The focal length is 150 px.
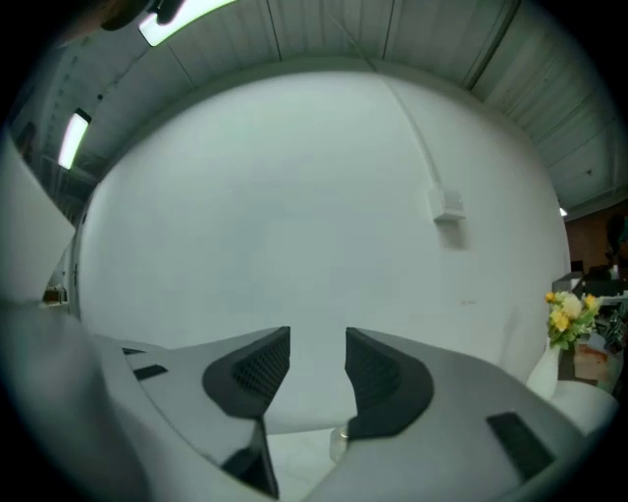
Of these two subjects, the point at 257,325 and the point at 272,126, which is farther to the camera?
the point at 272,126

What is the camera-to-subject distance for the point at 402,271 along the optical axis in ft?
1.007

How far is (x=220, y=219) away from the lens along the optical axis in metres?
0.354

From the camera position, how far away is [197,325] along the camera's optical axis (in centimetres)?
31.6

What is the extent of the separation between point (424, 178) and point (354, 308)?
394 millimetres

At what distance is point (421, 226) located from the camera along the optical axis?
31.7 cm

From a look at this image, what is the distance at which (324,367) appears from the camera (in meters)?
0.287

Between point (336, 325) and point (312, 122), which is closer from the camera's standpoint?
point (336, 325)

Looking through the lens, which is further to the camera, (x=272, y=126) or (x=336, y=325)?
(x=272, y=126)

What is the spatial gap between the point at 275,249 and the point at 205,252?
0.663ft

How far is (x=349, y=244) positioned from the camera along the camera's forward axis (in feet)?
1.062

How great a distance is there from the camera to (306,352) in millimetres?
296

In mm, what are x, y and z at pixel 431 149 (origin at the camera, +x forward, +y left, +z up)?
(347, -370, 332)

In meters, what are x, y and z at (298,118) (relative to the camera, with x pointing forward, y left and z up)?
(0.394, 0.058, 0.451)

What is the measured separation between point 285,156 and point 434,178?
1.413 ft

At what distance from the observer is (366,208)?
333 mm

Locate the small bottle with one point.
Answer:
(339, 444)

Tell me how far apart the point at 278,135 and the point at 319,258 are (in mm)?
403
